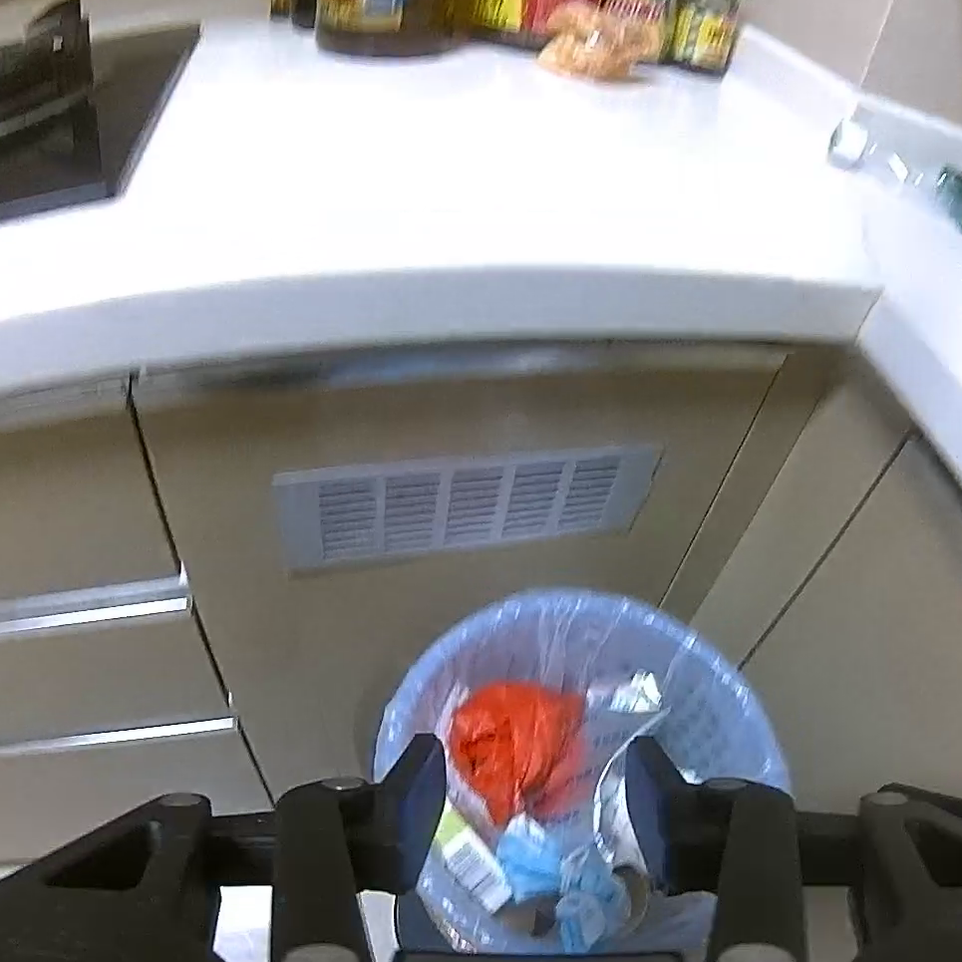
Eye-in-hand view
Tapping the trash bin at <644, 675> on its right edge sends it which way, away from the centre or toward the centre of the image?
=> toward the centre
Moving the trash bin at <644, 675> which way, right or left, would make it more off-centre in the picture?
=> right
